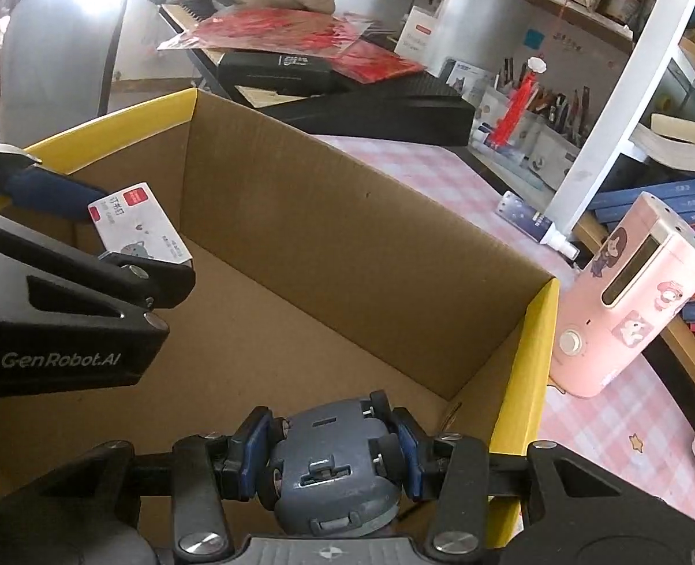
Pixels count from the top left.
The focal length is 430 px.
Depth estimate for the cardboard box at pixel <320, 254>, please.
25.4 cm
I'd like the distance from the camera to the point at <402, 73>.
63.8 cm
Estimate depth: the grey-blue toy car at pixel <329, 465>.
10.2 cm
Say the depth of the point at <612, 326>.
27.1 cm
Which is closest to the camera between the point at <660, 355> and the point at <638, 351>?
the point at <638, 351>
